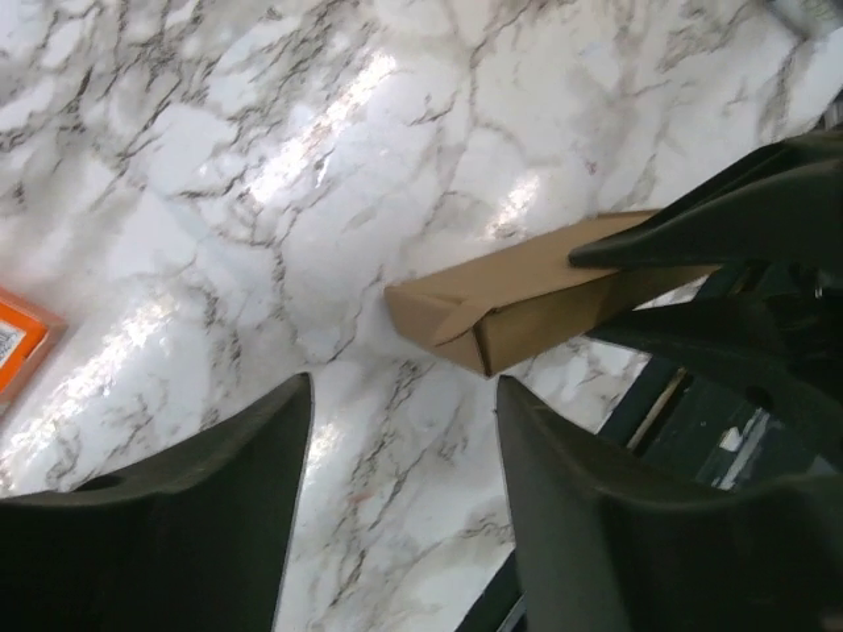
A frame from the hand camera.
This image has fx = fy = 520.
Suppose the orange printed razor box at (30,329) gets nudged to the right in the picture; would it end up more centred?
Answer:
yes
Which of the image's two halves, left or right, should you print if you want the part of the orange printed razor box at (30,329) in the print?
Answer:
left
